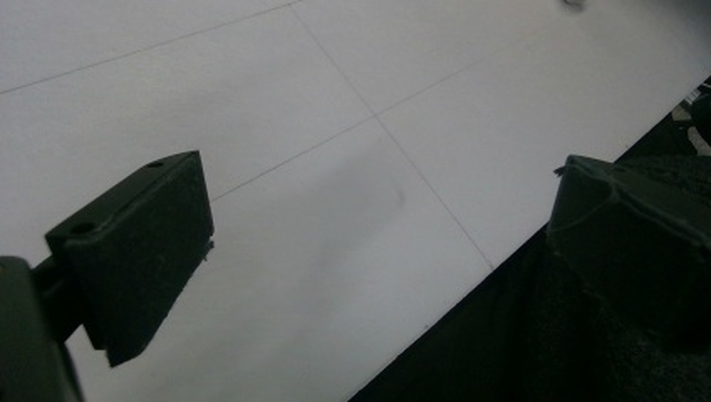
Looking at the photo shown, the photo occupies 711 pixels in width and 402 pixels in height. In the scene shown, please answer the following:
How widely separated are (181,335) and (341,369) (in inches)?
2.65

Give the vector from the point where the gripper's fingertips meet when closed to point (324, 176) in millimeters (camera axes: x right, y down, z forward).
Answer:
(-21, -8, 81)

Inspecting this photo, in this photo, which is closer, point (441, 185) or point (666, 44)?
point (441, 185)

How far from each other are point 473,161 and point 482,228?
0.04 metres

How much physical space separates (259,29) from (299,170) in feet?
0.31

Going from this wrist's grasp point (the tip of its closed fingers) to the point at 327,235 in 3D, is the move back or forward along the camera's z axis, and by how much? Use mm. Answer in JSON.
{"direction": "forward", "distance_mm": 70}

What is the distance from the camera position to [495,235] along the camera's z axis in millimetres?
201

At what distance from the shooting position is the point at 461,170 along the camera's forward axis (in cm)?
21.1

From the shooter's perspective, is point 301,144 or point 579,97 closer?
point 301,144

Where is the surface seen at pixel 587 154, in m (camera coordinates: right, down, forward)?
(0.154, -0.031, 0.240)

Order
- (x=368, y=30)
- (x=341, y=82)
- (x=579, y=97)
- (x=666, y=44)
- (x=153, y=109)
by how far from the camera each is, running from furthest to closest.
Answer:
(x=666, y=44) → (x=579, y=97) → (x=368, y=30) → (x=341, y=82) → (x=153, y=109)

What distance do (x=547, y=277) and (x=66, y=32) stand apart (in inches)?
11.06

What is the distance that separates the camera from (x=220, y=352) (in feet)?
0.48

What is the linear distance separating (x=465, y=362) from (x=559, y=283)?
67mm

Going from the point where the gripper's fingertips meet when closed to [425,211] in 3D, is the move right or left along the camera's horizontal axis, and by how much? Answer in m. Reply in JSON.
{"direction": "right", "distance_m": 0.032}

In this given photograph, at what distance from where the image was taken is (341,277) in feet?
0.56

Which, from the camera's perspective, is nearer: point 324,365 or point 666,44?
point 324,365

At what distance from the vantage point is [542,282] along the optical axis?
195mm

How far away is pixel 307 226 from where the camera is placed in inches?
6.94

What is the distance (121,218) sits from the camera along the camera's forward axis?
0.06 m

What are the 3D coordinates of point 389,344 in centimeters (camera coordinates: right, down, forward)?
(1.6, 6.5, 16.5)

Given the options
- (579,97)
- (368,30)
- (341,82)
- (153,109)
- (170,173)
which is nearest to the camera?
(170,173)

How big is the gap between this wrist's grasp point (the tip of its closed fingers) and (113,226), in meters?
0.07

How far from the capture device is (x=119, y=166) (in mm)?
165

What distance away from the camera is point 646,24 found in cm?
31.6

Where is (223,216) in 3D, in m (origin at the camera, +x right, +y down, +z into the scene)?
(-0.061, 0.007, 0.168)

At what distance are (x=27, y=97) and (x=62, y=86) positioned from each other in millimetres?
15
